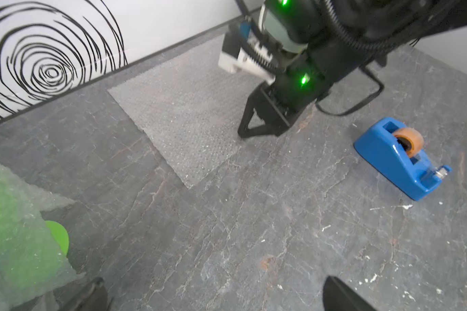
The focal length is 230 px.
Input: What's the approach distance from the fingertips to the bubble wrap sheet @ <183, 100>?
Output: Around 14.4in forward.
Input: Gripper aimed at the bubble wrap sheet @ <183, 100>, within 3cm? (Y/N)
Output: N
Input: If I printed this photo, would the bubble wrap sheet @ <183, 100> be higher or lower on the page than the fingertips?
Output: In the photo, the bubble wrap sheet @ <183, 100> appears higher than the fingertips.
